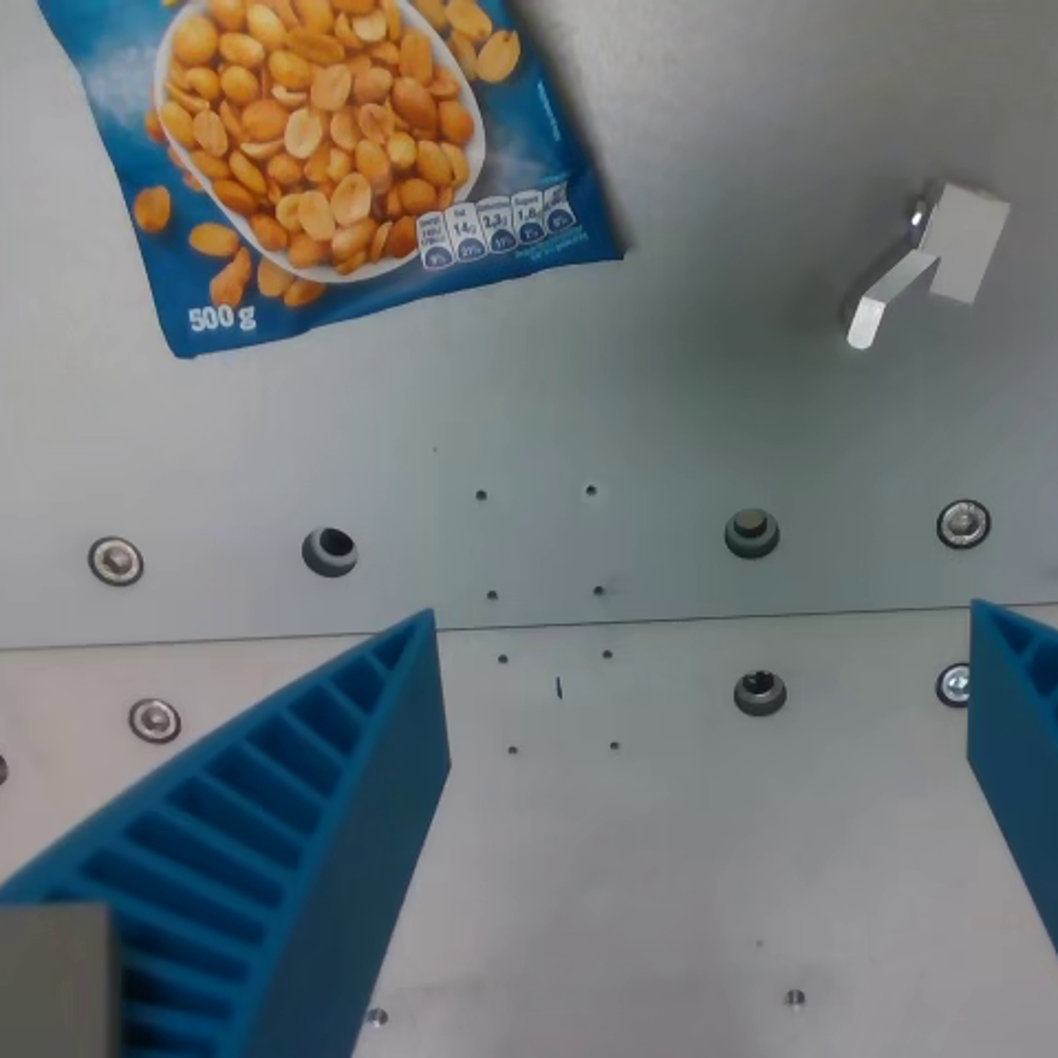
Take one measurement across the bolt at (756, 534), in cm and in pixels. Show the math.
Physical span: about 1.9 cm
Endpoints: (724, 534), (779, 534)
Apparent span = 779 - 724 = 55 px
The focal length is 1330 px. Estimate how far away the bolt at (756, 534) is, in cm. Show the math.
Distance = focal length * physical span / apparent span = 1330 * 1.9 / 55 = 45.9 cm
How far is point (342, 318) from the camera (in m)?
0.409
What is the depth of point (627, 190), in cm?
40.5
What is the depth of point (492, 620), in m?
0.466
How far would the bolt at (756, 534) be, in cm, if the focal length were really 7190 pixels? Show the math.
Distance = focal length * physical span / apparent span = 7190 * 1.9 / 55 = 248.4 cm
